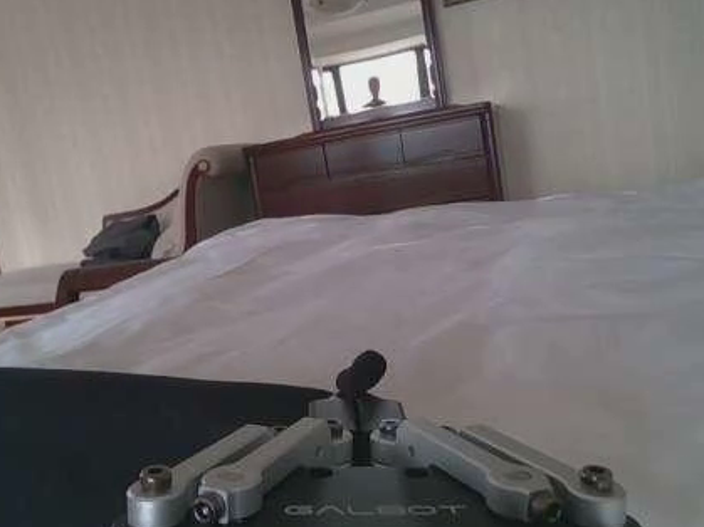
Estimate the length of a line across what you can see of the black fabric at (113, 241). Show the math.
Actual span ≈ 41.3 cm
Endpoints: (84, 248), (158, 233)
Apparent span = √((158 − 84)² + (248 − 233)²) = 76 px
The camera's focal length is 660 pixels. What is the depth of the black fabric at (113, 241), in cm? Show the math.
Distance from the camera = focal length × actual span ÷ apparent span = 660 × 41.3 ÷ 76 = 358.7 cm
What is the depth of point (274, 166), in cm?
313.5
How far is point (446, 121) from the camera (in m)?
2.86
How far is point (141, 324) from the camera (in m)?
0.69
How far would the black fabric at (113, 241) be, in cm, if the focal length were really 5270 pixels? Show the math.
Distance from the camera = focal length × actual span ÷ apparent span = 5270 × 41.3 ÷ 76 = 2863.8 cm
